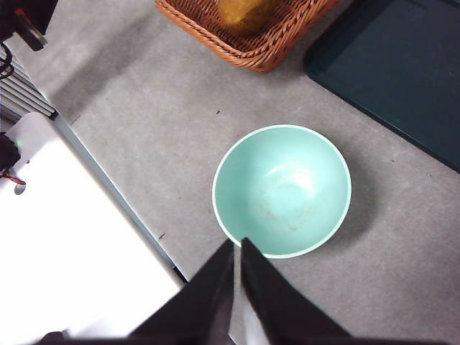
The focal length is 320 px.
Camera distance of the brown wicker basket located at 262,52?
approx. 323 mm

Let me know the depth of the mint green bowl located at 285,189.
approx. 329 mm

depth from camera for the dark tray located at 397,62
approx. 340 mm

